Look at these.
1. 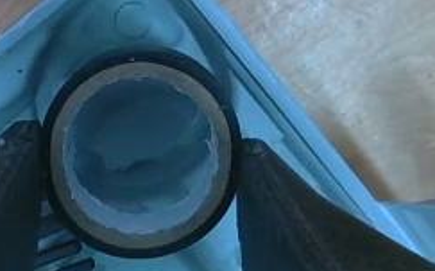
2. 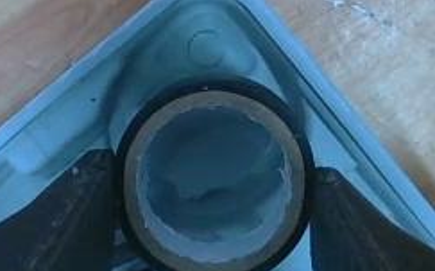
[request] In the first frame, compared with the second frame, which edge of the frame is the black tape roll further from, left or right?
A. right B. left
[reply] A
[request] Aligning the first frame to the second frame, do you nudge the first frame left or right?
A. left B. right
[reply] B
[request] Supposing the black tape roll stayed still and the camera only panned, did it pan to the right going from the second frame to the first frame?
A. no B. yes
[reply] B
